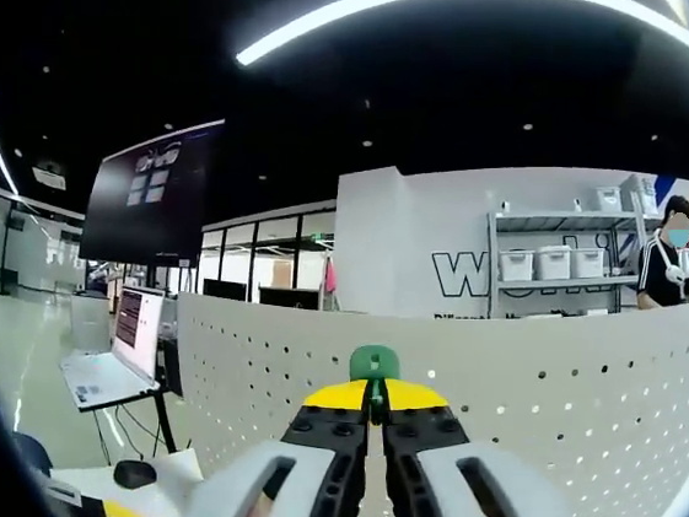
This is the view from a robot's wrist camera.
The green hook at (373, 362) is how far from the camera? (Unit: m) -> I'd say 0.12 meters.
What depth does the camera see the shelving at (577, 283) at? (Unit: m) -> Around 1.38 meters.
Can you estimate how far the spot at (510, 187) is from the shelving at (577, 283)? (Unit: m) -> Just about 1.27 meters.
depth from camera for the white pegboard at (553, 387)
(Unit: m) -> Estimated at 0.11 meters.
